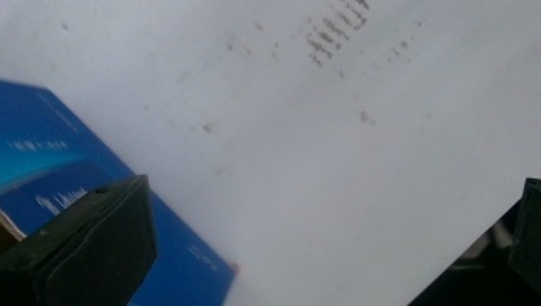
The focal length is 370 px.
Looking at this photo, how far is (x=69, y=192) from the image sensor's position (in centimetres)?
24.9

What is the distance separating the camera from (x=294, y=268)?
348 mm

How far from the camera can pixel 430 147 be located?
0.334 metres

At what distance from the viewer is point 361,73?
1.093 feet

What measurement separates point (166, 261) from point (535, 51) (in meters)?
0.369

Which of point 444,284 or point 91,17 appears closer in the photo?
point 91,17

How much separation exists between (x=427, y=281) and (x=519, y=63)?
8.83 inches

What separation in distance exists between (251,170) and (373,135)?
11.8 cm

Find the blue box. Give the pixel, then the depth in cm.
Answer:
(64, 168), 26.7 cm

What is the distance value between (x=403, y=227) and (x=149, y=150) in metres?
0.251

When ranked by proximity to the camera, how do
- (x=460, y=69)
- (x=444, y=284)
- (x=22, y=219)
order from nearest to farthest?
(x=22, y=219) < (x=460, y=69) < (x=444, y=284)

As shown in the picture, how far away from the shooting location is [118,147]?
0.350 meters

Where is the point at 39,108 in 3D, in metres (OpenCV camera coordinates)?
(-0.185, -0.036, 0.307)

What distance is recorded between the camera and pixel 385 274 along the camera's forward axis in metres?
0.344

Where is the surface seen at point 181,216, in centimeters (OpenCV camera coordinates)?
(-8.4, 6.0, 35.1)

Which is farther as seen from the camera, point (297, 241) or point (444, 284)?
point (444, 284)

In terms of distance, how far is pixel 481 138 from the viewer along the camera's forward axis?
0.330m

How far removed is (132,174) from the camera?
345 millimetres
